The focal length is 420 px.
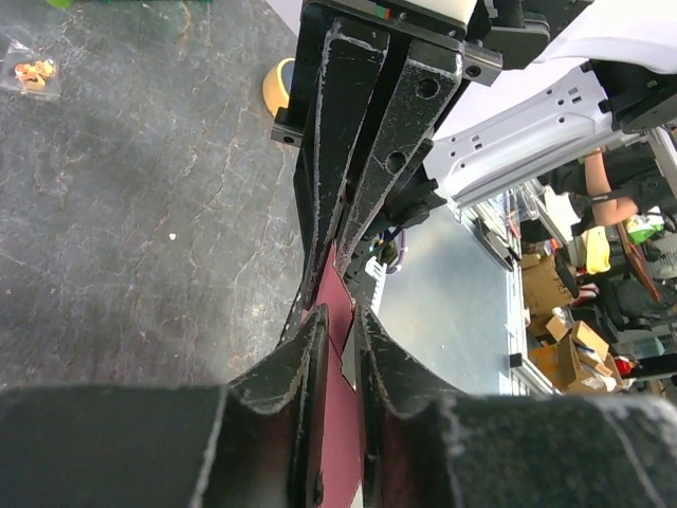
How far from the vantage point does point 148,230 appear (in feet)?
1.25

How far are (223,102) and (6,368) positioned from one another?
36.3cm

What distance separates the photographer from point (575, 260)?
2.82m

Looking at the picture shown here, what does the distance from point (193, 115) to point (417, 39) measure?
0.39 m

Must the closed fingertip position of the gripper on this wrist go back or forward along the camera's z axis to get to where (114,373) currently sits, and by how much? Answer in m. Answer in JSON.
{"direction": "forward", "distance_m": 0.171}

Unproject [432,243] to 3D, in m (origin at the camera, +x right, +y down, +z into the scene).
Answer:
(0.161, -0.020, 0.771)

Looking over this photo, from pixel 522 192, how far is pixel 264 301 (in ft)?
3.63

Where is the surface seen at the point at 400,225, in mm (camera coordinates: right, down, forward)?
(72, -38, 546)

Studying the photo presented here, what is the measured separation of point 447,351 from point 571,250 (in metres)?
2.55

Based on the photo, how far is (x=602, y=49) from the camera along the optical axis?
0.30 m

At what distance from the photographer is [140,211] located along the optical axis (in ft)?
1.25

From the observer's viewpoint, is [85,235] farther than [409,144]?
Yes

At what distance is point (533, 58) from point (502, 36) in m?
0.03

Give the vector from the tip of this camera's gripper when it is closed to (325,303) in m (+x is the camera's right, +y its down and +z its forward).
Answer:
(-0.006, 0.001, 0.024)

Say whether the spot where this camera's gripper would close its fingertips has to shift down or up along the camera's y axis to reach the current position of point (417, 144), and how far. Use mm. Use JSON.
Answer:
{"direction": "up", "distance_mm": 63}

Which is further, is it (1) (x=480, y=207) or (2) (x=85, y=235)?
(1) (x=480, y=207)

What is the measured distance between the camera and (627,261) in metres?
3.18

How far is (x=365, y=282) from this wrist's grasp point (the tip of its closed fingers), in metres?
0.44

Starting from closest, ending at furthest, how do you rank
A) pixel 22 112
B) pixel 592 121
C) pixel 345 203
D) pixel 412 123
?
pixel 412 123, pixel 345 203, pixel 22 112, pixel 592 121

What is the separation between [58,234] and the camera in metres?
0.33

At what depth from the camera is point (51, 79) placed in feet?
1.19

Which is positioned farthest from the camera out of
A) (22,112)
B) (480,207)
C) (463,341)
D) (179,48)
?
(480,207)

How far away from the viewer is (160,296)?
368 millimetres

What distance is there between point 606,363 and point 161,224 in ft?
8.98

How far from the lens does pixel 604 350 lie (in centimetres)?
239.1

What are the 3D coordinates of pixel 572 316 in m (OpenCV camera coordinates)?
(1.852, 0.505, 3.351)

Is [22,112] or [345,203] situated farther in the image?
[22,112]
